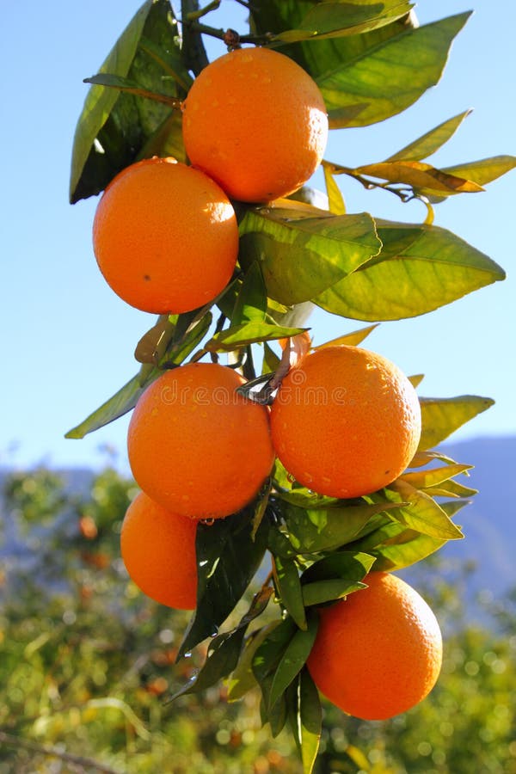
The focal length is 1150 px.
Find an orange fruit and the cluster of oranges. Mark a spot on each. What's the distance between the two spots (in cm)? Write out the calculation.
Orange fruit: at (255, 124), depth ≈ 56.9 cm
Cluster of oranges: at (207, 409), depth ≈ 56.3 cm
Offset in the image plane ≈ 14.3 cm
Depth offset = 56.9 - 56.3 = 0.6 cm
Total distance = sqrt(offset in the image plane^2 + depth offset^2) = sqrt(14.3^2 + 0.6^2) = 14.3 cm
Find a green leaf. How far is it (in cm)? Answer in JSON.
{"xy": [411, 275], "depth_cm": 59.0}
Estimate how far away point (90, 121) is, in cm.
59.8
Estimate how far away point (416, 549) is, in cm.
61.1
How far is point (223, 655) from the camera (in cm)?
58.8
